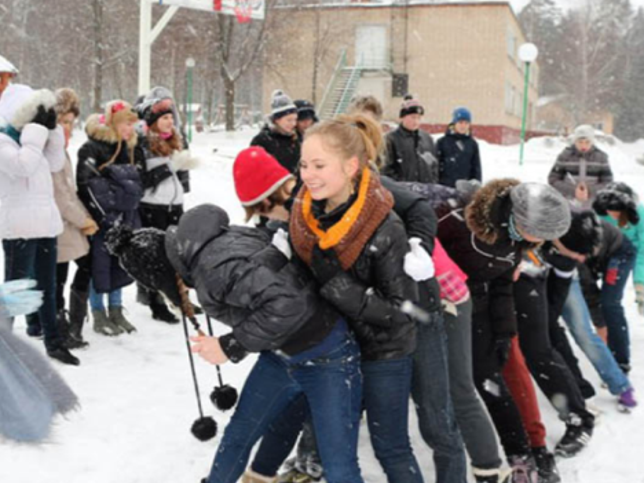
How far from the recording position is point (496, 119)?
35.9 meters

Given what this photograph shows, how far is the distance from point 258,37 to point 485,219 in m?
29.3

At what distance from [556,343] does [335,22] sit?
33.7m

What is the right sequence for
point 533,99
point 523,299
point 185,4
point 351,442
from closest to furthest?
point 351,442, point 523,299, point 185,4, point 533,99

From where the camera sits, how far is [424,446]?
438cm

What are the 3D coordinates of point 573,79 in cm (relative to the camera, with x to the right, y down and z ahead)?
(1917, -1238, 5690)

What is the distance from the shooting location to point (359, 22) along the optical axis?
1439 inches

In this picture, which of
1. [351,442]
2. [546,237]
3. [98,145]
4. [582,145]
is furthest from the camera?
[582,145]

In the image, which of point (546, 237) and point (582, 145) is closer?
point (546, 237)

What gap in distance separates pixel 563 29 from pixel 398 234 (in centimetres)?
6938

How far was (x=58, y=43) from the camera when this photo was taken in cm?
4228

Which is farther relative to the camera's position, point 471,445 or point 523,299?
point 523,299

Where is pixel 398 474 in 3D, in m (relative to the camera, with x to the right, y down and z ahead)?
(0.32, 0.97, 3.02)

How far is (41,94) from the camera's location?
503cm

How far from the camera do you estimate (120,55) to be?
32251mm

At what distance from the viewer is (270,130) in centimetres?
589

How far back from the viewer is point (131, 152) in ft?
20.0

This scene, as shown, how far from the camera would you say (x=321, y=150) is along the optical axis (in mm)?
2872

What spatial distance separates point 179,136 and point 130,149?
2.05ft

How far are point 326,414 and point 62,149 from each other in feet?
11.9

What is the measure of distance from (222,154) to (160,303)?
14.0m

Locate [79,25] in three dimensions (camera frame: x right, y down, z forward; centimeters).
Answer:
(-1297, -1153, 3889)

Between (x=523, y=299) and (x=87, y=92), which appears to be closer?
(x=523, y=299)
